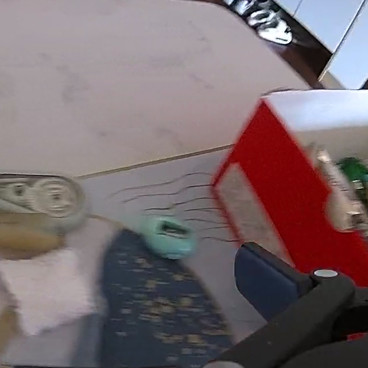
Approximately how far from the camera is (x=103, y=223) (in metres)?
0.323

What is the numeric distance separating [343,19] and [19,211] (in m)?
2.095

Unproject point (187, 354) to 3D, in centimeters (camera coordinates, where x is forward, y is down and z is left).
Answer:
(28.3, 11.8, -0.7)

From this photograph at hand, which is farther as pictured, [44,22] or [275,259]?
[44,22]

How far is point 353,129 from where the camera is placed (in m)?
0.430

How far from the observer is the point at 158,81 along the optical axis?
0.457 metres

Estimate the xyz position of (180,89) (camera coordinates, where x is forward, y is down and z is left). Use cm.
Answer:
(46.3, -10.3, 0.3)

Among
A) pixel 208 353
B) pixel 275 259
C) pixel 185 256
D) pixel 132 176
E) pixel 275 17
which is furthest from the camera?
pixel 275 17

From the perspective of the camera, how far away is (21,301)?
0.817ft

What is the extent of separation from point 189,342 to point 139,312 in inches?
1.66

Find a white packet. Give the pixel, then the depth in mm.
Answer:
[48,290], 260 mm

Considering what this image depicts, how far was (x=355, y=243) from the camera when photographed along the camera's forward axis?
255mm

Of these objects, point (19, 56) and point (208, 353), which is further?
point (19, 56)

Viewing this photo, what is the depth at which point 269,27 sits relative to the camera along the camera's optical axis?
2.275m

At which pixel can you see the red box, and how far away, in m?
[291,198], 0.301 m

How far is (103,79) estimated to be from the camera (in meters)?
0.428

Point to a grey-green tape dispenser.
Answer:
(37, 194)

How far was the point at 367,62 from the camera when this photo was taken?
1.930 metres

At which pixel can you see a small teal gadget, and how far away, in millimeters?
(167, 236), 315 millimeters

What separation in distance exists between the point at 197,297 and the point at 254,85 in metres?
0.302

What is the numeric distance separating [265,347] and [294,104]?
29.3cm
